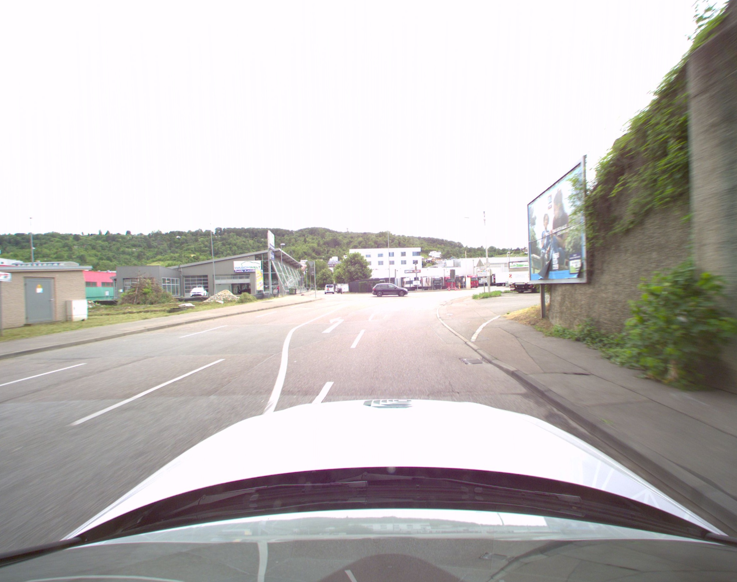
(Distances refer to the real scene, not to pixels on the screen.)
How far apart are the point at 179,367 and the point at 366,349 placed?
380 cm

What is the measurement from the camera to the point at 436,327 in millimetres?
10584

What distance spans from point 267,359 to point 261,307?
16.5 metres

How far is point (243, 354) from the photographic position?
692 cm

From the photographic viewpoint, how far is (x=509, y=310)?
14328 mm

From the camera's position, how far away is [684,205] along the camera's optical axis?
365 centimetres

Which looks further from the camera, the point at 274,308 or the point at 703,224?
the point at 274,308

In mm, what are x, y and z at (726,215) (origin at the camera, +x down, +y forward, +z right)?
(-861, 3173, 4116)

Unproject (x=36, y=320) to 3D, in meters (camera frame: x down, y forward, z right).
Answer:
(1.44, 15.64, -16.51)

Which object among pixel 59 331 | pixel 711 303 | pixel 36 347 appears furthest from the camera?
pixel 59 331

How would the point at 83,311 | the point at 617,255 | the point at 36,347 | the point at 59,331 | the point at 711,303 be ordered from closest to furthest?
1. the point at 711,303
2. the point at 617,255
3. the point at 36,347
4. the point at 59,331
5. the point at 83,311

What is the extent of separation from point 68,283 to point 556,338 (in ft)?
76.8

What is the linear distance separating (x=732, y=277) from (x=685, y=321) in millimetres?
644

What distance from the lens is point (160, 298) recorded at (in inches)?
1154

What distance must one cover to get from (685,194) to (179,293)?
6815 cm

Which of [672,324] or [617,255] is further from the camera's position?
[617,255]

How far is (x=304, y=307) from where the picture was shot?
22851 mm

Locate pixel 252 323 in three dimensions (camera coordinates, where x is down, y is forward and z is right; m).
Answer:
(1.45, 13.71, -5.21)

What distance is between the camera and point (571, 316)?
6.91m

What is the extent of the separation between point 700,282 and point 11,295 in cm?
2341

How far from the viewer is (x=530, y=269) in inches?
392

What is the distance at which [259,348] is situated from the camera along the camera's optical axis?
24.9ft

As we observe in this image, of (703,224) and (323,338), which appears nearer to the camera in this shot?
(703,224)
